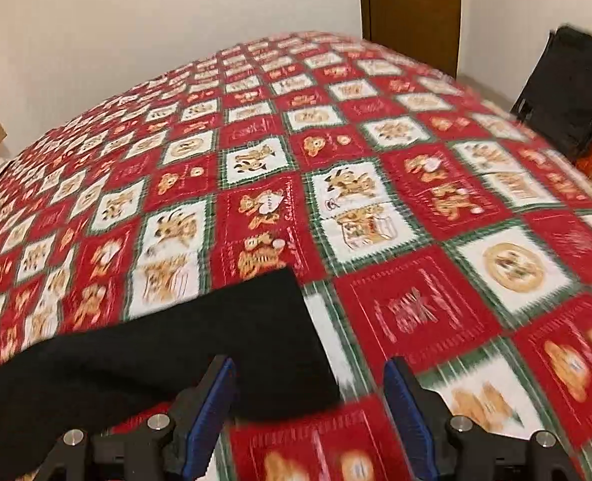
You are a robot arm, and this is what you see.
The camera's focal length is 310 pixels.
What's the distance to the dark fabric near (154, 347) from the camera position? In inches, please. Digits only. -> 8.3
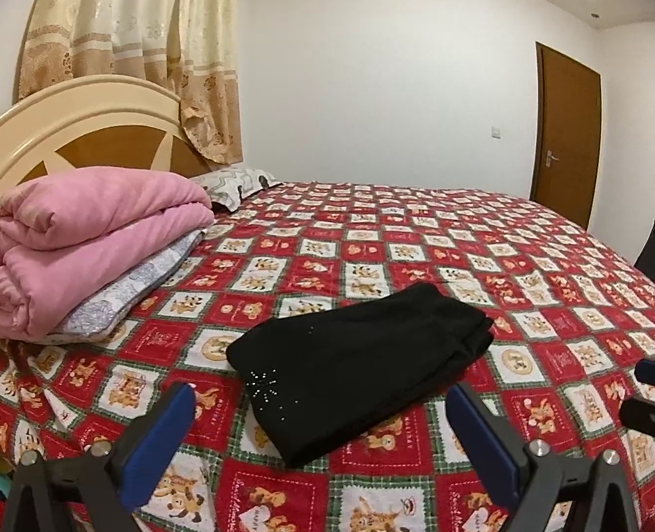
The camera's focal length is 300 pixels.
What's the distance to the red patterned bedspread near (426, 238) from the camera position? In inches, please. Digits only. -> 28.9
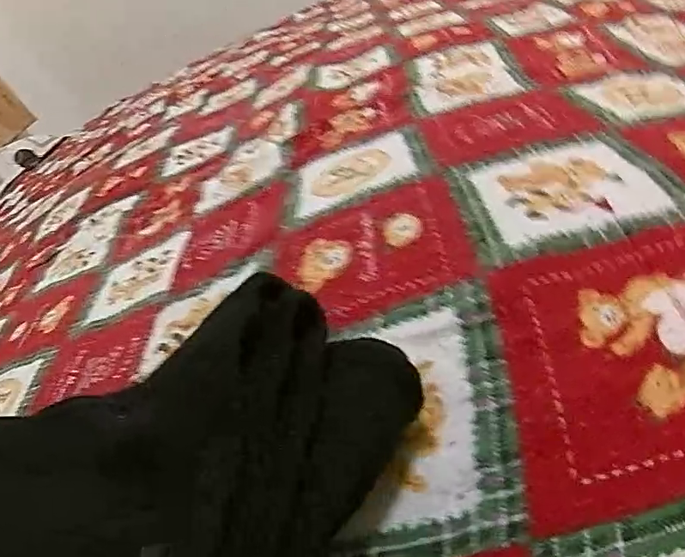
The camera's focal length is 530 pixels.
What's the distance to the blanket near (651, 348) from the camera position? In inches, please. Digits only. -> 5.0
